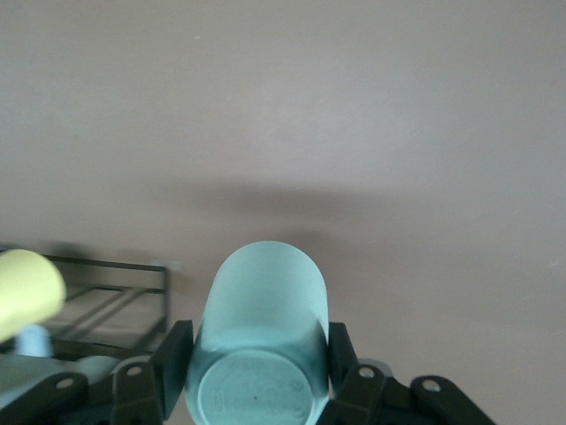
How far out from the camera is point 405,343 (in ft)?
1.29

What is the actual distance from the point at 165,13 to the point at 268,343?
36.3 centimetres

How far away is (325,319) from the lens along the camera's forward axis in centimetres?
17.5

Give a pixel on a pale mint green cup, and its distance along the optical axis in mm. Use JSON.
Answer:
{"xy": [262, 306], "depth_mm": 146}

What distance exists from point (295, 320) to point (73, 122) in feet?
1.21

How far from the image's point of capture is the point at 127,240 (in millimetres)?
398

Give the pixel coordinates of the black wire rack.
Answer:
(114,297)

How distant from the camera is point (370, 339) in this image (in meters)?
0.40

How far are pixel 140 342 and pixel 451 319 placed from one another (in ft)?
1.11

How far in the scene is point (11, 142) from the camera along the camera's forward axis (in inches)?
15.36

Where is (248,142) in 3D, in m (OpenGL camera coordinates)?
(-0.039, 0.077, -0.370)

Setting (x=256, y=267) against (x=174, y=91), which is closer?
(x=256, y=267)

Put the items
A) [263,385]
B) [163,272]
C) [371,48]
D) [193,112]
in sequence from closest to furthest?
[263,385]
[371,48]
[193,112]
[163,272]

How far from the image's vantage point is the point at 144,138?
1.239ft

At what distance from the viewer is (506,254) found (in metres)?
0.37

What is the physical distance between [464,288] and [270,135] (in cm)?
27.2

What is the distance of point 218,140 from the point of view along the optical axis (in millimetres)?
372

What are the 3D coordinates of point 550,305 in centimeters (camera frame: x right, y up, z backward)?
(29.2, -10.0, -37.3)

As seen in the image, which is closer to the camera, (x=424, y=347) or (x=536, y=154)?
(x=536, y=154)

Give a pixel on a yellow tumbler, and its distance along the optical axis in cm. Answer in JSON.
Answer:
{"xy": [27, 288], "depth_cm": 29.8}
